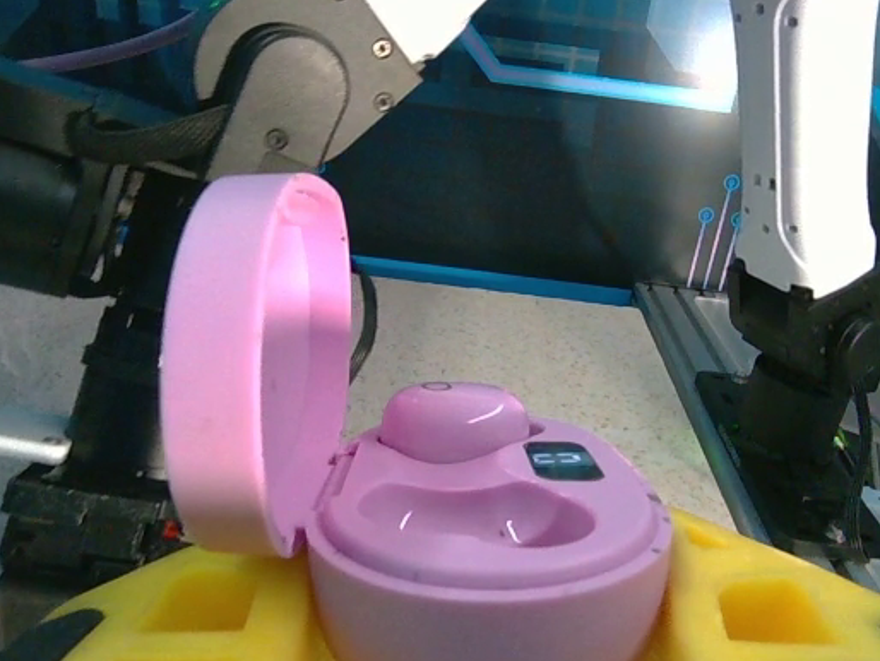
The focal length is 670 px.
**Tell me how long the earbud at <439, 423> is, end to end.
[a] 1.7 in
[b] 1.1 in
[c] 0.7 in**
c

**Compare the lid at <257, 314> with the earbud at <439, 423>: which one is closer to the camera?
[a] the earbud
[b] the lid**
b

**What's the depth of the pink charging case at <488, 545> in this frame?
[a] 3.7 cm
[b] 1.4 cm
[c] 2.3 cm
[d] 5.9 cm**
d

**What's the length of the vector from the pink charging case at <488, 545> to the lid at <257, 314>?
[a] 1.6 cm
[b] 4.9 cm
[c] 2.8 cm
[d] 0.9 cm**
c

